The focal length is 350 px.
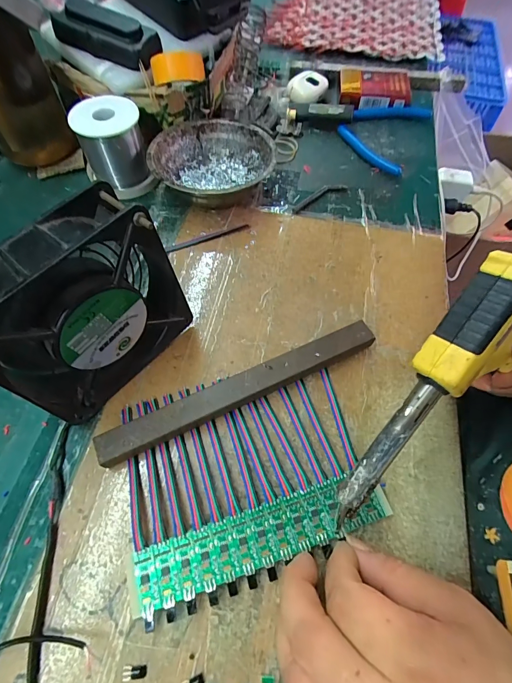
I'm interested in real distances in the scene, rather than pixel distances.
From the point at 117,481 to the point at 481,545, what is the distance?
0.232m

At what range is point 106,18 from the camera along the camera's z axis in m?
0.360

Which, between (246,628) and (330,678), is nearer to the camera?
(330,678)

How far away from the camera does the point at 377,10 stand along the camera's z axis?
1.952 feet

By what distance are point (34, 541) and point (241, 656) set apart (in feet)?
0.472

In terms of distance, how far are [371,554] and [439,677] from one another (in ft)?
0.210

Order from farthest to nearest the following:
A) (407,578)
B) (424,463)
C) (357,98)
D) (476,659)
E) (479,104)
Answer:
(479,104), (357,98), (424,463), (407,578), (476,659)

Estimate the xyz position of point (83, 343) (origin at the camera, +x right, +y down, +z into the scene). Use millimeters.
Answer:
(-105, 1, 215)

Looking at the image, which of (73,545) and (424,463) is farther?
(424,463)

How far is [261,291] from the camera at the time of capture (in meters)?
0.317

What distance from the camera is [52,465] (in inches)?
9.54

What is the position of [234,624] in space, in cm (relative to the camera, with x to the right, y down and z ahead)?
(-1.2, 16.2, 20.2)

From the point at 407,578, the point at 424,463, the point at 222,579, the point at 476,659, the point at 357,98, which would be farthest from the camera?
the point at 357,98

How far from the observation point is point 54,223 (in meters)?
0.194

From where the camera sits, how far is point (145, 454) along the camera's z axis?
245mm

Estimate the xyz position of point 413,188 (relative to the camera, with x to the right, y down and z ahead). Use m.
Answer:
(0.175, -0.170, 0.391)

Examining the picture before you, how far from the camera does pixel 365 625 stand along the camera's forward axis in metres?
0.153

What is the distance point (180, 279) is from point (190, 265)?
1.8 centimetres

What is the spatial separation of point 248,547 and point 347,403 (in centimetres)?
12.1

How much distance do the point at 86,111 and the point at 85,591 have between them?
39.9 centimetres

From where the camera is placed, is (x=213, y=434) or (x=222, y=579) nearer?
(x=222, y=579)

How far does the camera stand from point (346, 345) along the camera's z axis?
10.76 inches

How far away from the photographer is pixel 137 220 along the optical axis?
7.57 inches
